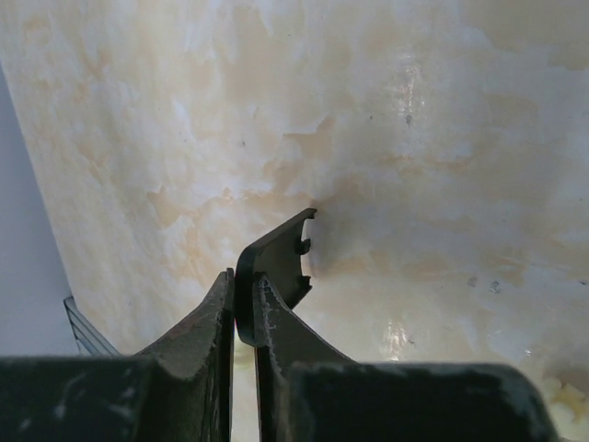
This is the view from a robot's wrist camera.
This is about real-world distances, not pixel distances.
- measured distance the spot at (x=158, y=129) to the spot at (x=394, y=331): 7 inches
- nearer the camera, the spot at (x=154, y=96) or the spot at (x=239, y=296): the spot at (x=239, y=296)
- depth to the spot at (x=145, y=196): 11 inches
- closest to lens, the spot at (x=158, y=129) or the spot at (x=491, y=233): the spot at (x=491, y=233)
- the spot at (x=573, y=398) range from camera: 5 inches
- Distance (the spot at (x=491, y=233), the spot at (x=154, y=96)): 8 inches
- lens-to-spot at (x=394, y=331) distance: 7 inches
